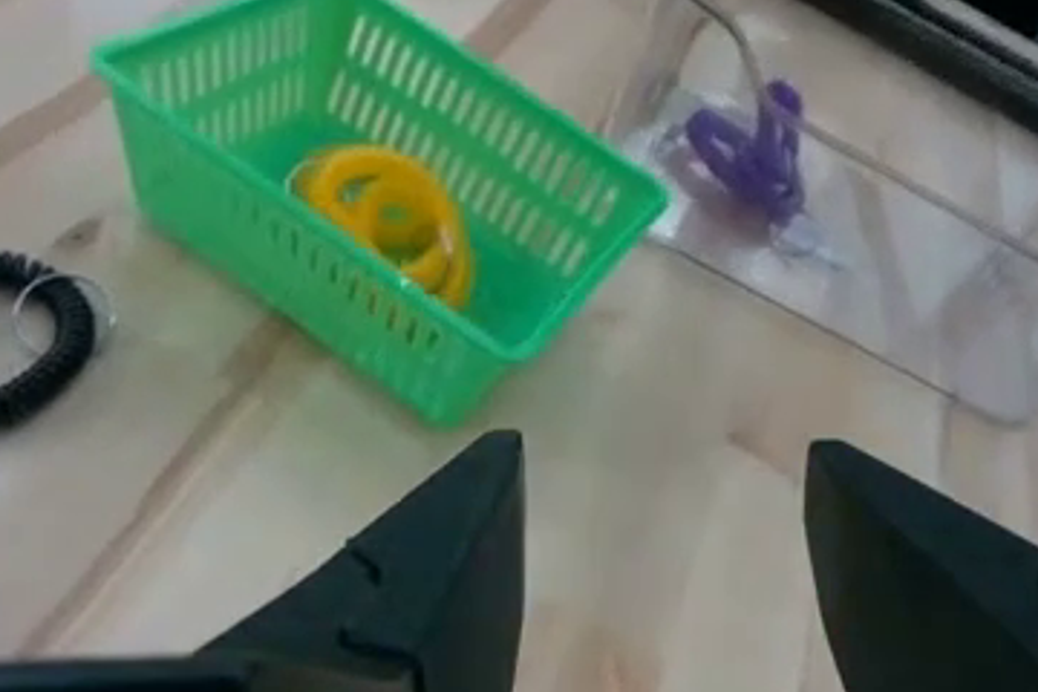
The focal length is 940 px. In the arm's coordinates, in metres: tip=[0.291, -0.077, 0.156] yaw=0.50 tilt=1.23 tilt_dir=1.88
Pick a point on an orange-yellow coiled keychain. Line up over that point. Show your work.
Orange-yellow coiled keychain: pixel (384, 214)
Going straight down, the gripper lands: below the image
Error right in the image ≈ -0.027 m
Error up in the image ≈ 0.199 m
Image right, in the arm's axes = (cos(yaw), sin(yaw)) = (cos(0.50), sin(0.50)) = (0.878, 0.479)
Image up, in the arm's axes = (-sin(yaw), cos(yaw)) = (-0.479, 0.878)
Move = error right × image right + error up × image up = -0.027 × (0.878, 0.479) + 0.199 × (-0.479, 0.878) = (-0.119, 0.162) m
Goal = tip + move = (0.291, -0.077) + (-0.119, 0.162) = (0.172, 0.085) m
Distance to move = √((-0.119)² + 0.162²) = 0.201 m
Lined up before moving (within 0.02 m)? 0.201 ≥ 0.02, so no
